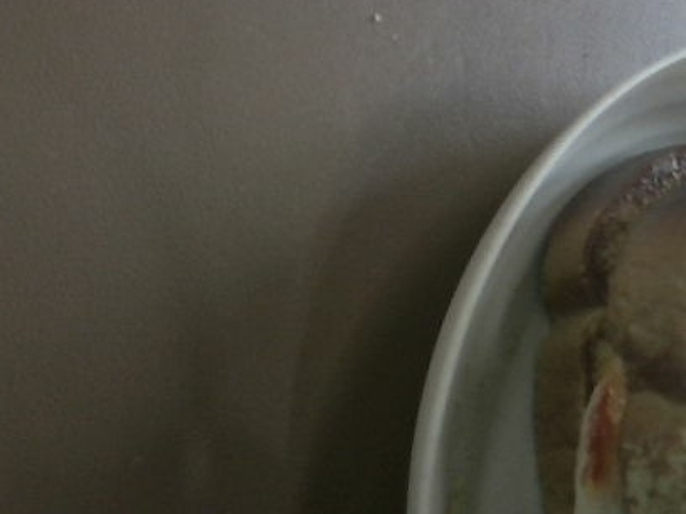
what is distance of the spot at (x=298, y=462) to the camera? 15.2 cm.
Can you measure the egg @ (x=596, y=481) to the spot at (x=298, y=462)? 5.6 cm.
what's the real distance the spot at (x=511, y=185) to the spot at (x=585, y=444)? 5.8 cm.
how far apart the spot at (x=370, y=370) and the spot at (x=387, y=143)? 4.6 cm.
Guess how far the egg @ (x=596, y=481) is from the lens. 14.5 cm.
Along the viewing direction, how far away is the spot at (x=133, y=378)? 13.9 cm.
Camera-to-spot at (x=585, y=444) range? 14.9 cm.
